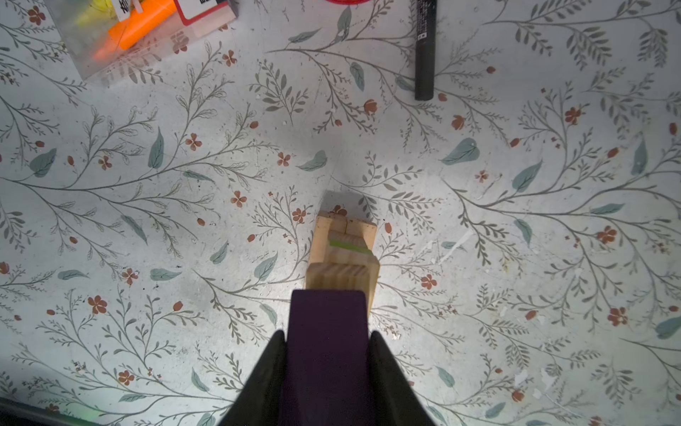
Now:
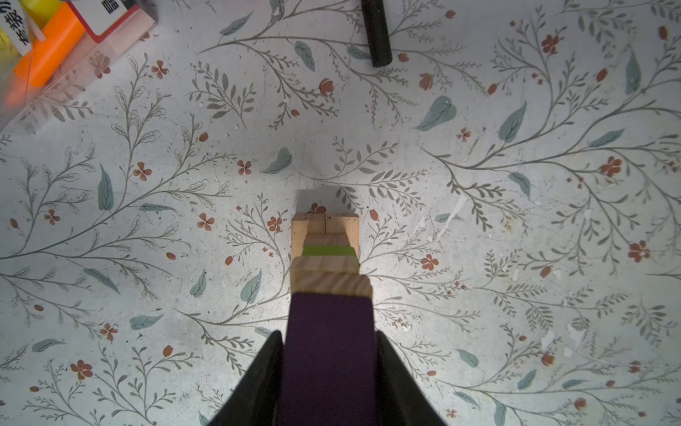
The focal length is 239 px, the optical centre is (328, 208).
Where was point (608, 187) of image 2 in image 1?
[600, 252]
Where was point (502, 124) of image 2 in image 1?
[517, 174]
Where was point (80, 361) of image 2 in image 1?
[97, 297]
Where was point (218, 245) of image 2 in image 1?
[244, 222]
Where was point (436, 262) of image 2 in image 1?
[435, 283]
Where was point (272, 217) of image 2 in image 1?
[298, 209]
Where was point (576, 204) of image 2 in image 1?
[569, 260]
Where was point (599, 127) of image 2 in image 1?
[602, 198]
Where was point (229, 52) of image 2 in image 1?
[293, 57]
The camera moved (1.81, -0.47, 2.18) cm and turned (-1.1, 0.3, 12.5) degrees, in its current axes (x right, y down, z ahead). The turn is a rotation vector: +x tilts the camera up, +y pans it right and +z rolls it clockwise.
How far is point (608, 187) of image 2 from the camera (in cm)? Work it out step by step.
Same point in image 1: (600, 252)
Lens distortion: small
Without the rotation = (600, 252) rotated by (1.1, -0.3, -12.5) degrees = (599, 188)
Shift in x = 599 - 608 = -9 px, too small to triangulate
Depth ≈ 19.7 cm
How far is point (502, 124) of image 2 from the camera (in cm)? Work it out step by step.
Same point in image 1: (517, 174)
Lens distortion: small
Without the rotation = (517, 174) rotated by (1.1, -0.3, -12.5) degrees = (504, 129)
Shift in y = 129 - 124 = 5 px, too small to triangulate
Depth ≈ 19.0 cm
